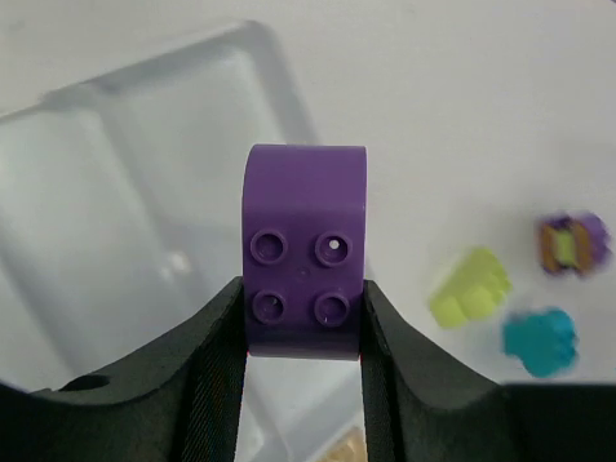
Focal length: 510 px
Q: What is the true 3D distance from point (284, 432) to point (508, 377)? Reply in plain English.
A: Just about 24.8cm.
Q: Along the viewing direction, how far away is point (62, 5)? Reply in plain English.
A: I'd estimate 27.8cm.
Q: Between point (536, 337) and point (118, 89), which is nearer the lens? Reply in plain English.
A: Point (118, 89) is the nearer one.
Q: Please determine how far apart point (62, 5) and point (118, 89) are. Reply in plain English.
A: They're about 5.2cm apart.
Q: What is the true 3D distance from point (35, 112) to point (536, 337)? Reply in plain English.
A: Looks like 44.6cm.
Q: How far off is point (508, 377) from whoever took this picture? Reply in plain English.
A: Roughly 48.5cm from the viewpoint.
